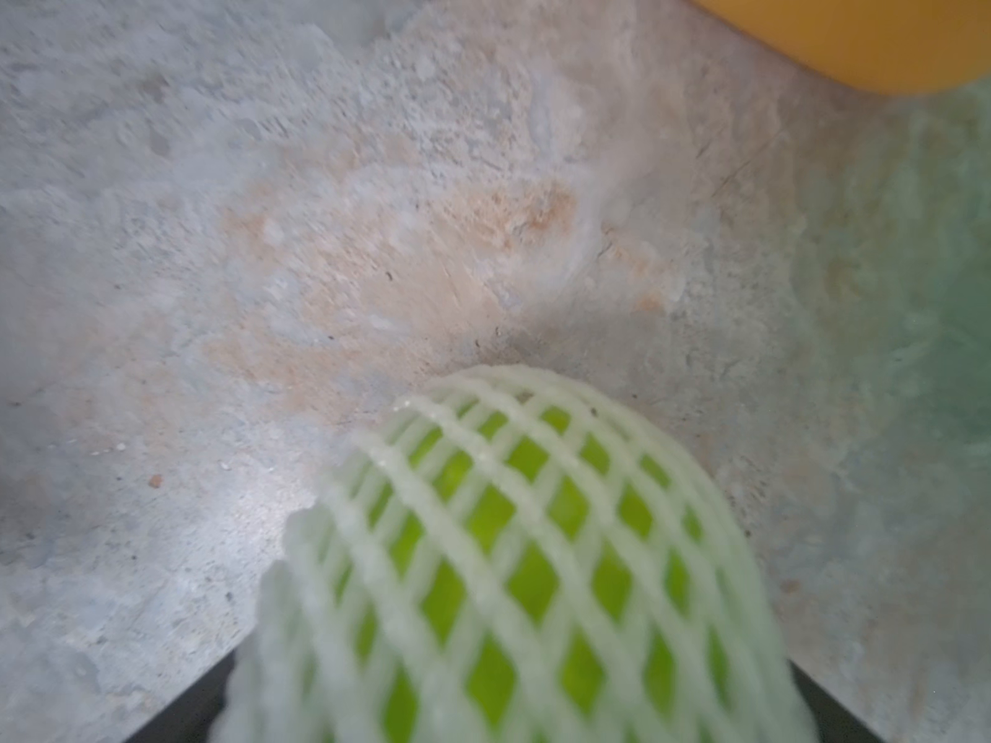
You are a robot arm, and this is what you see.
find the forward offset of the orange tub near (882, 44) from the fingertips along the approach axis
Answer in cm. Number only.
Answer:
4.6
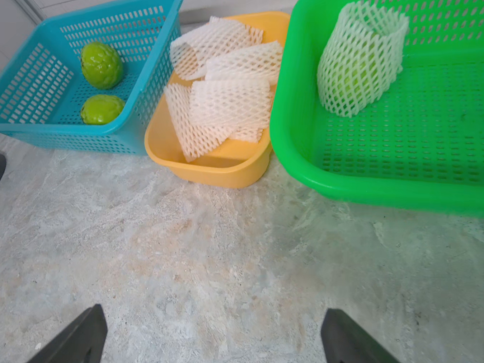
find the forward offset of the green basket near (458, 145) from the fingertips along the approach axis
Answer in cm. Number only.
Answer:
18.1
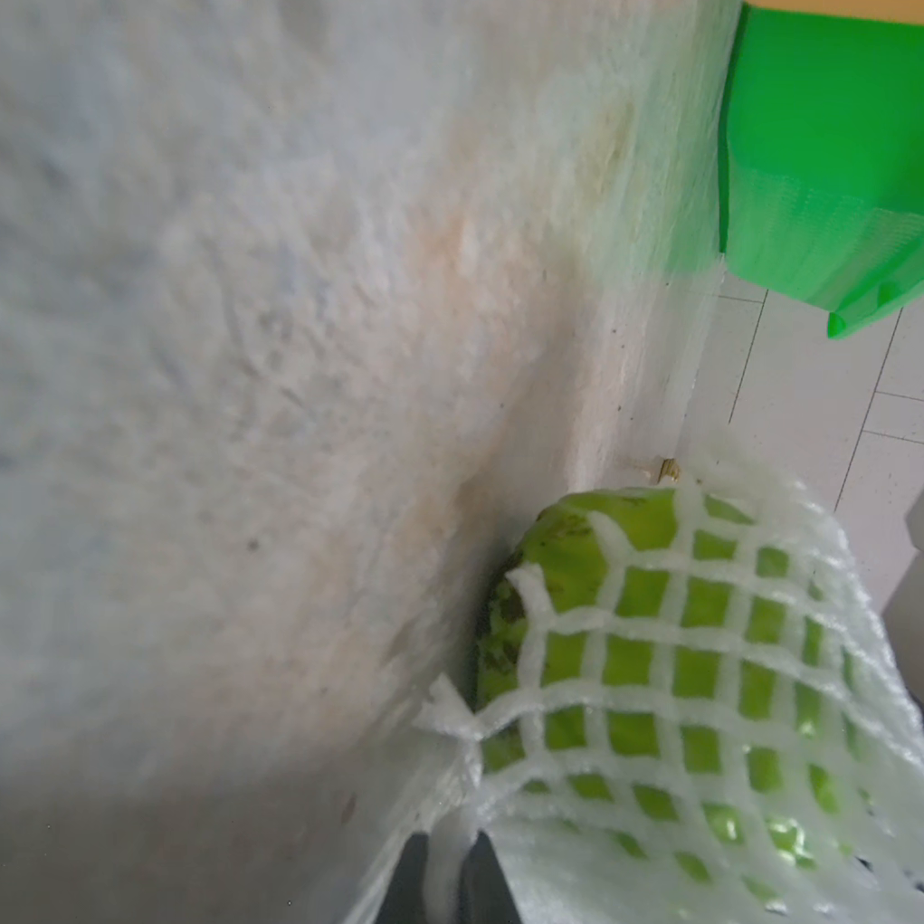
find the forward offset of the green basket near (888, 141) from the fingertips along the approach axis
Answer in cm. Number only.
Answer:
17.3
